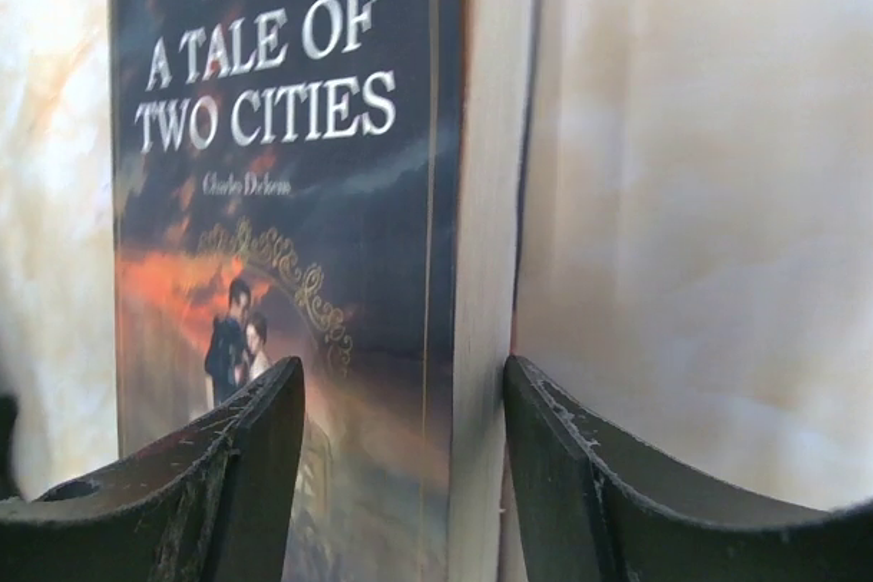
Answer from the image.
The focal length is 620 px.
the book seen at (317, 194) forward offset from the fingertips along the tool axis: 2.9 centimetres
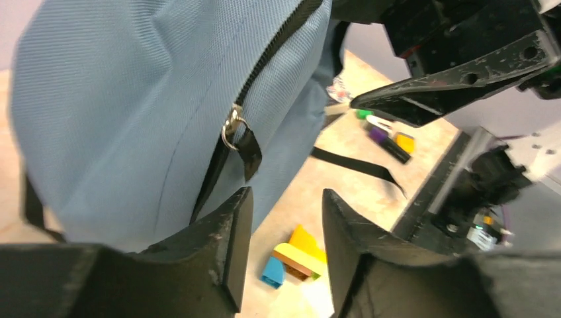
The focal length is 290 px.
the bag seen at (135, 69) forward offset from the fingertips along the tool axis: 5.1 centimetres
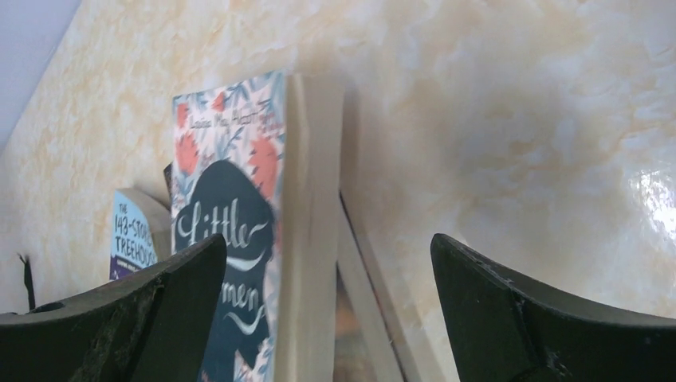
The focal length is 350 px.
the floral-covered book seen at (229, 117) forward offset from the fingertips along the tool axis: 6.7 centimetres
